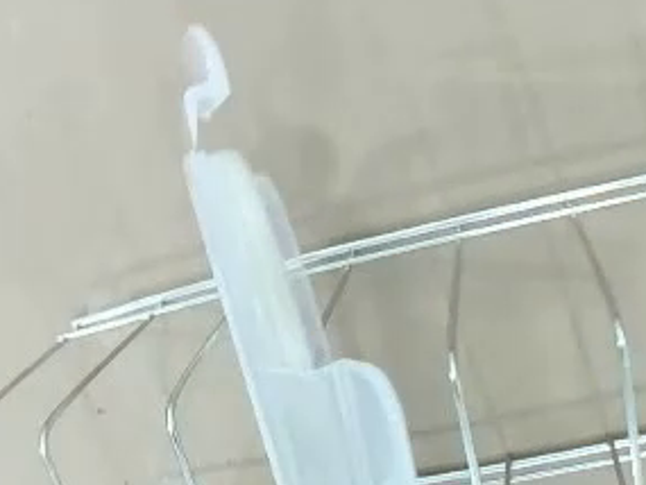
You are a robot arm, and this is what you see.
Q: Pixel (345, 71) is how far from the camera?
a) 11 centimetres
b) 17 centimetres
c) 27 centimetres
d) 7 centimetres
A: c) 27 centimetres
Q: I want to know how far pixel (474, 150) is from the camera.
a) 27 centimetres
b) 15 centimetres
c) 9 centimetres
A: a) 27 centimetres
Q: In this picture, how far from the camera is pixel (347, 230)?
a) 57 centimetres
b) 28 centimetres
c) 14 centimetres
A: b) 28 centimetres
